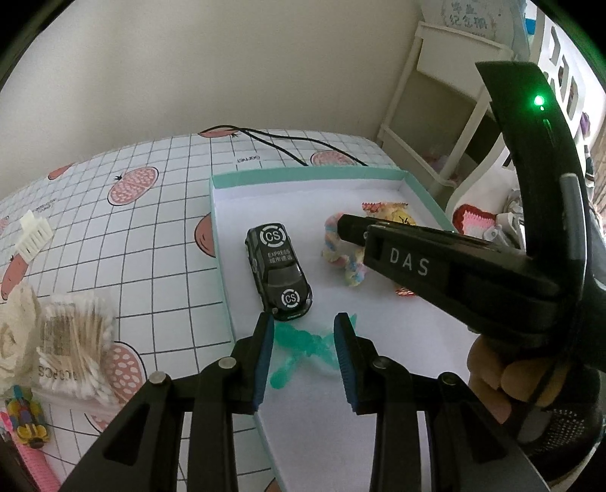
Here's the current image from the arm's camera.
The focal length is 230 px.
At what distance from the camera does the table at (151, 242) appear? about 16.9 cm
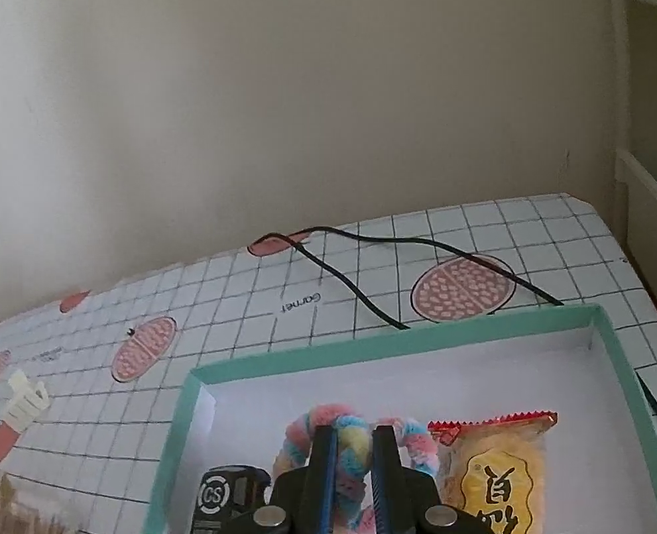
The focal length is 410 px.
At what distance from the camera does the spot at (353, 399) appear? about 21.2 cm
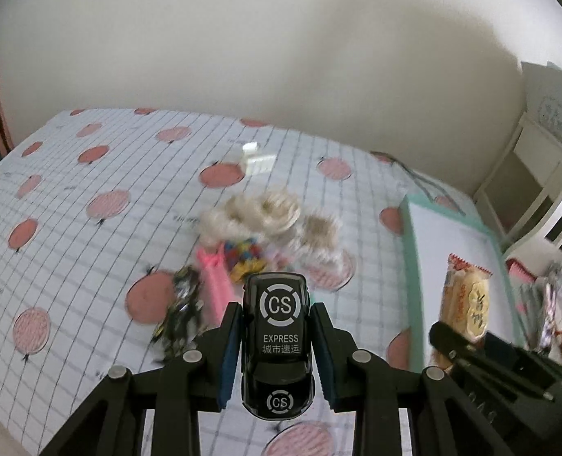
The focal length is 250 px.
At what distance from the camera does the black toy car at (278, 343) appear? about 9.4 cm
